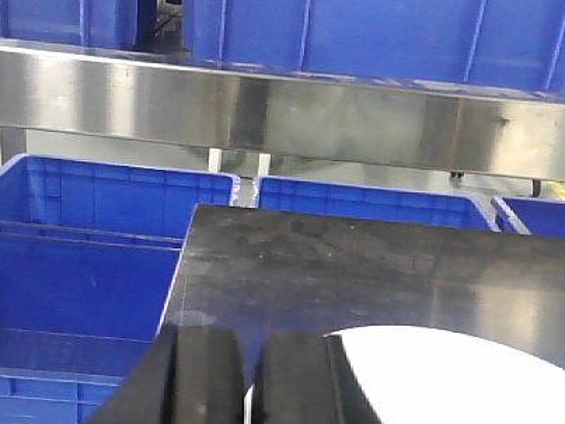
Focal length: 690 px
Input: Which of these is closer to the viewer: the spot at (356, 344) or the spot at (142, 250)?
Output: the spot at (356, 344)
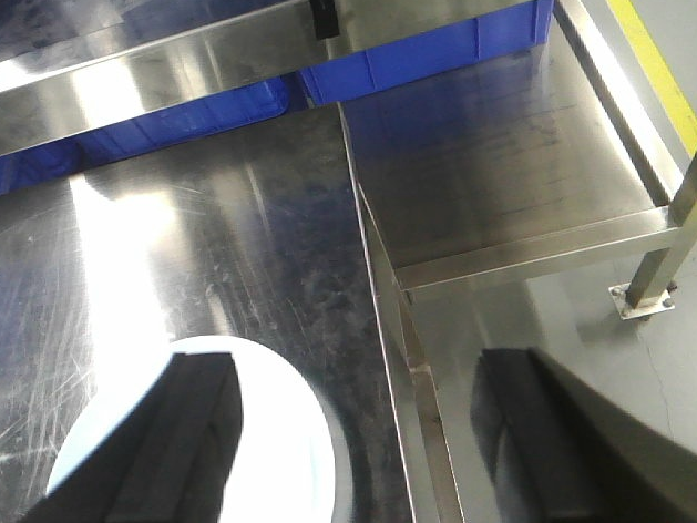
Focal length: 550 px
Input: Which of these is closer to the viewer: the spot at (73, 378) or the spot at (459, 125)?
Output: the spot at (73, 378)
